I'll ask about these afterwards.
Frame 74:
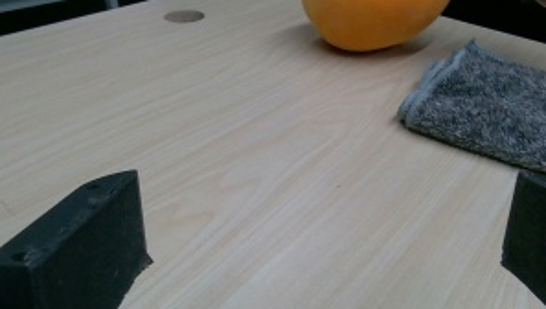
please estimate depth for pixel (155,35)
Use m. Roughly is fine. 0.45 m
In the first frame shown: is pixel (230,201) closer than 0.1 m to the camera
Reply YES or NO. NO
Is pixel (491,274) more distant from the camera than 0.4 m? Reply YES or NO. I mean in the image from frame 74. NO
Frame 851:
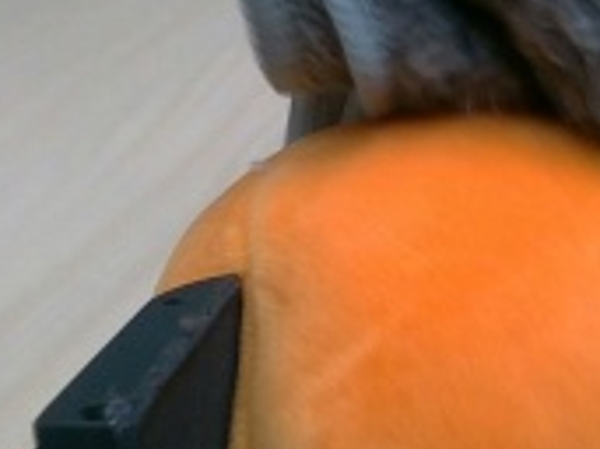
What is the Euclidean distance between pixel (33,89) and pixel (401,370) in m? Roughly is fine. 0.37 m
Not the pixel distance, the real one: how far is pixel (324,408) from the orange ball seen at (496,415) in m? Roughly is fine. 0.02 m
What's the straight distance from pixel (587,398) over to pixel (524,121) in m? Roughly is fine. 0.05 m
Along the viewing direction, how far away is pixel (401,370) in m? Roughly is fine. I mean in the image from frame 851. 0.09 m
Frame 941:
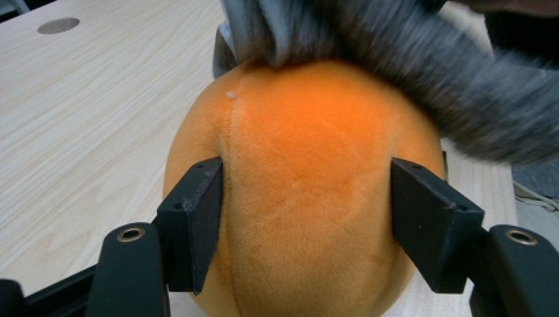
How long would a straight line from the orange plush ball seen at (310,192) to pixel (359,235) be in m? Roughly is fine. 0.02 m
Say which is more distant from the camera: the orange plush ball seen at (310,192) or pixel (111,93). pixel (111,93)
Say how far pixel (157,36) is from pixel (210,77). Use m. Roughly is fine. 0.12 m
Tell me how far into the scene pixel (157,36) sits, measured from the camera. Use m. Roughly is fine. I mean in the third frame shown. 0.34 m
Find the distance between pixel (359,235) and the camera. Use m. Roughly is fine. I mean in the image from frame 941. 0.08 m
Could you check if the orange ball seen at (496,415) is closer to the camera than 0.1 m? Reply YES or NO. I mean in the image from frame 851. YES
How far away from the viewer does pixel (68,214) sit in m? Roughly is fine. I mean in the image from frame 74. 0.07 m
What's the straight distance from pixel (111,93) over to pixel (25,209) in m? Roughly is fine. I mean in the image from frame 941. 0.13 m
